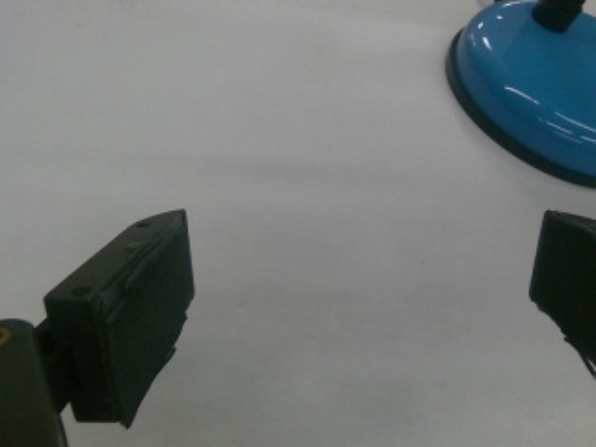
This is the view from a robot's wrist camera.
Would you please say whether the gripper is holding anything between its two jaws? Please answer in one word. No
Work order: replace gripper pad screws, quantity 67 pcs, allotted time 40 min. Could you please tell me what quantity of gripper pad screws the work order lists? The work order lists 67 pcs of gripper pad screws.
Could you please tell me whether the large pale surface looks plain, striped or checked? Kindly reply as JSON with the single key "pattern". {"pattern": "plain"}
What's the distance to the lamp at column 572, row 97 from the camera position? roughly 0.197 metres
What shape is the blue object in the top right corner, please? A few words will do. Rounded, like a shallow dome
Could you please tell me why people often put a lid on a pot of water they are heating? A lid keeps the heat in, so the water boils sooner.
